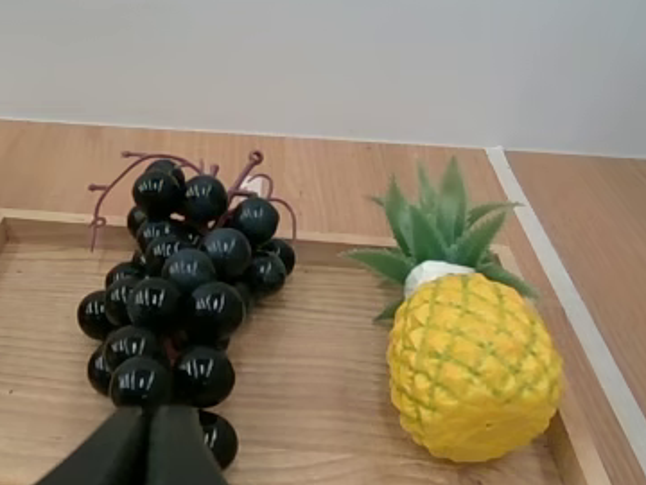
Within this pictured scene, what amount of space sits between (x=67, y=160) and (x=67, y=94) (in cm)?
5.8

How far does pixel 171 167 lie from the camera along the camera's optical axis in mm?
317

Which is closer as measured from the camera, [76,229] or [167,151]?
[76,229]

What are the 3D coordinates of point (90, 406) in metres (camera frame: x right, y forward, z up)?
(-0.090, 0.260, -0.064)

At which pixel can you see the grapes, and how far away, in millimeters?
(176, 308), 246 millimeters

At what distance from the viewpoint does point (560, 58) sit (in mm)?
462

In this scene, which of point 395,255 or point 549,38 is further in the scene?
point 549,38

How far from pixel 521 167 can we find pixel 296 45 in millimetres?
169

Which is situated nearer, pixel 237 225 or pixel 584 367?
pixel 237 225

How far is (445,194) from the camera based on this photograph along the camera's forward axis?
11.92 inches

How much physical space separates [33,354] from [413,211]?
0.557 feet

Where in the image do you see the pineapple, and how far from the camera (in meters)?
(474, 365), 0.231 meters

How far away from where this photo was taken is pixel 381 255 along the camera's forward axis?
29.3 centimetres

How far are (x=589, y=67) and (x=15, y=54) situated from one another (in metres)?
0.373

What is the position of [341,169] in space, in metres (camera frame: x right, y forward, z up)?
(0.011, 0.456, 0.047)

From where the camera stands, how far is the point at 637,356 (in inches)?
13.31

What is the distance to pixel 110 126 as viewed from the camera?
471mm

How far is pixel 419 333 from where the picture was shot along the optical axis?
0.814 feet

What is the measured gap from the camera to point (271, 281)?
30.0cm
